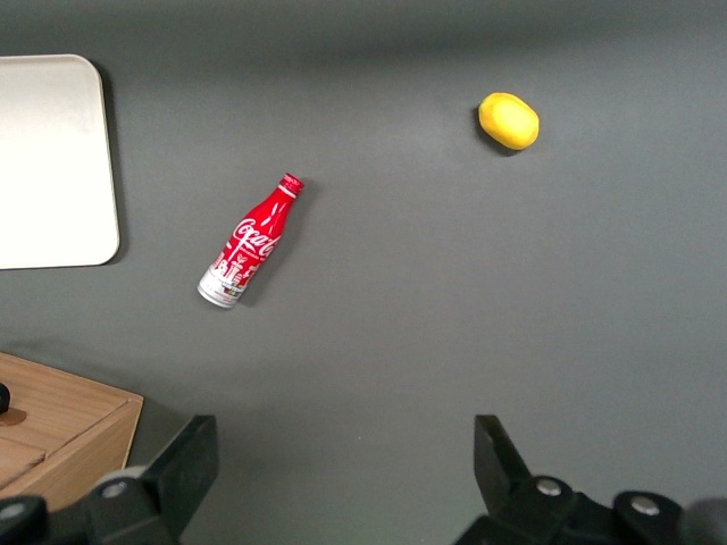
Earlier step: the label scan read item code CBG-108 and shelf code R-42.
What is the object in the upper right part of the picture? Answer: It is a yellow lemon.
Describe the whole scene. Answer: A red and white Coca-Cola bottle lies on a plain grey surface, with a yellow lemon off to its upper right. A white tray is at the left edge, and part of a wooden box or drawer shows at the lower left. The black gripper fingers reach in from the bottom.
Between the surface at (113,219) and the surface at (509,478), which is nearer the lens? Answer: the surface at (509,478)
Estimate the distance that separates the Coca-Cola bottle at (250,240) and the surface at (319,355). Give it in centimeters. Answer: 18.8 cm
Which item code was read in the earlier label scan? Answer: The item code was CBG-108.
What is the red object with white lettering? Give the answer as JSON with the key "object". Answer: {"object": "Coca-Cola bottle"}
